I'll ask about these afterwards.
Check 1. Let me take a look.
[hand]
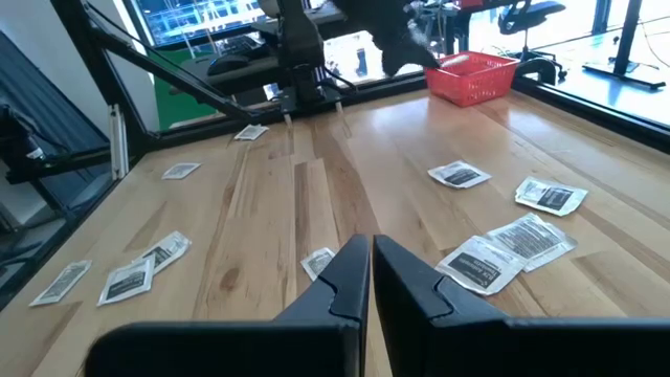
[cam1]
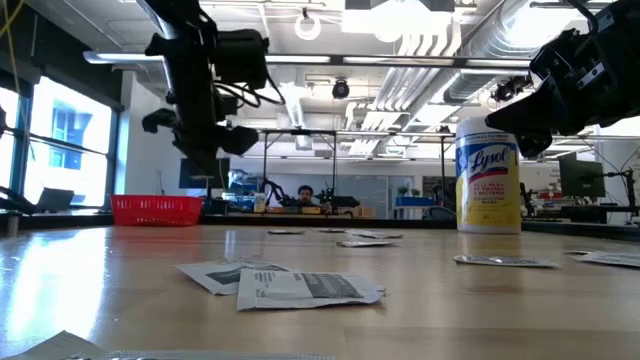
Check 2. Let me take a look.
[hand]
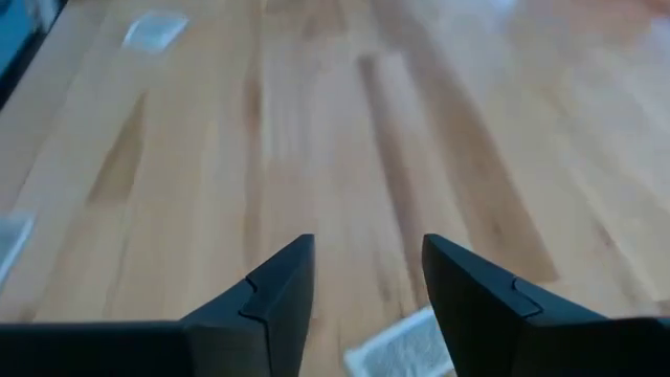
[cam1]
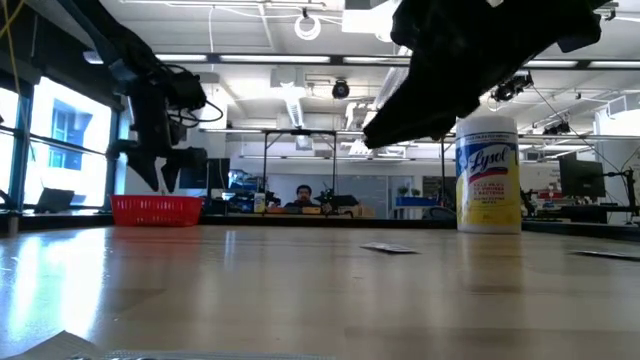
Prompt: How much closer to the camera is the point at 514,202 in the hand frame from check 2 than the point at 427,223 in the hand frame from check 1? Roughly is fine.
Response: 11 cm

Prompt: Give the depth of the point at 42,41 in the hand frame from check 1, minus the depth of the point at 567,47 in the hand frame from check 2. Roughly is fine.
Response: 207 cm

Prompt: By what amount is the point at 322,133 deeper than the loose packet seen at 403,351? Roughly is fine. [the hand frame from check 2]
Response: 9 cm

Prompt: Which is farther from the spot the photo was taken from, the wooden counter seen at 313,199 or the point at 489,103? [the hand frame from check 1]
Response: the point at 489,103

